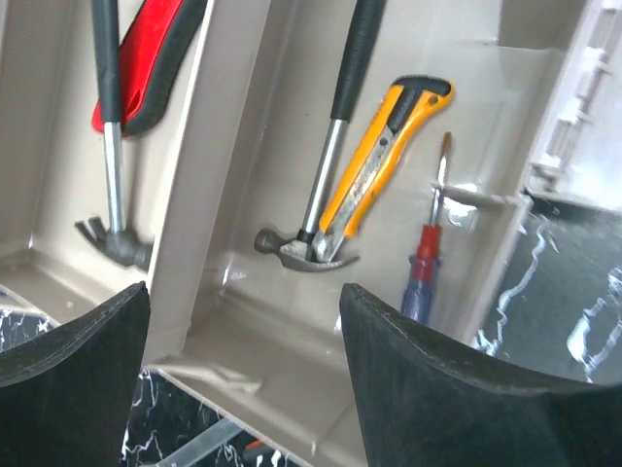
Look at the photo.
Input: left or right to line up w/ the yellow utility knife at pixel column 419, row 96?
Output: right
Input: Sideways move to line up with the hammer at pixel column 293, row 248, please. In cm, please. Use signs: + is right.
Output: +4.3
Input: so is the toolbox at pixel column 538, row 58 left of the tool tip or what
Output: nope
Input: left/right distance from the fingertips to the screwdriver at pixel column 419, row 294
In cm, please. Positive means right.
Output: +12.4
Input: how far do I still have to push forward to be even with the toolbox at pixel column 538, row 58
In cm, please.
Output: 16.6
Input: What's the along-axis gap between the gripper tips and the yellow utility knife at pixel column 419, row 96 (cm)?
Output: 16.5
